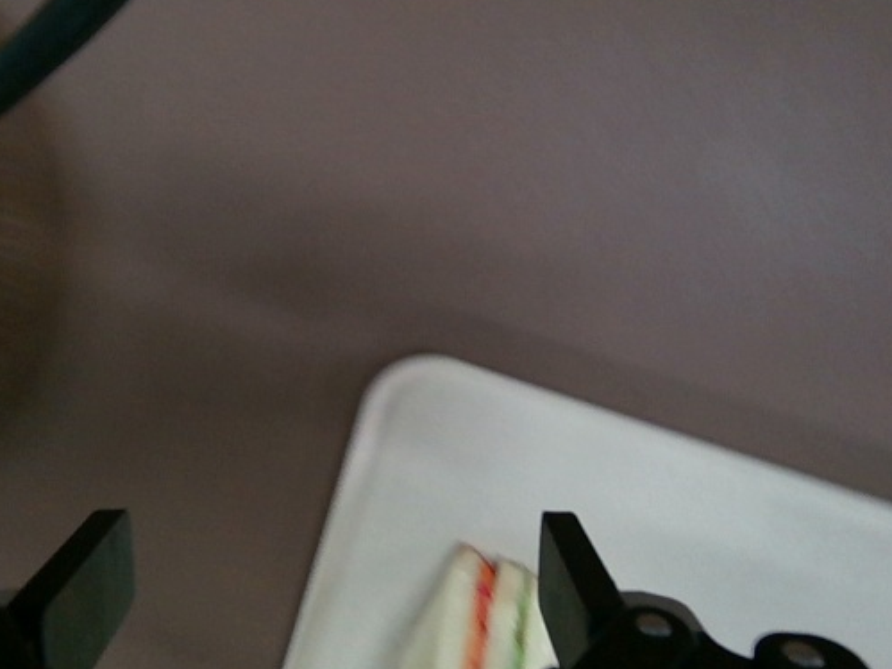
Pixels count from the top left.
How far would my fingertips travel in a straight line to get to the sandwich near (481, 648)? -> Approx. 19.6cm
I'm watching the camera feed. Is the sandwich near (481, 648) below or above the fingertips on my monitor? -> Below
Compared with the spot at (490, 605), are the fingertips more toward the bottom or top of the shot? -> Top
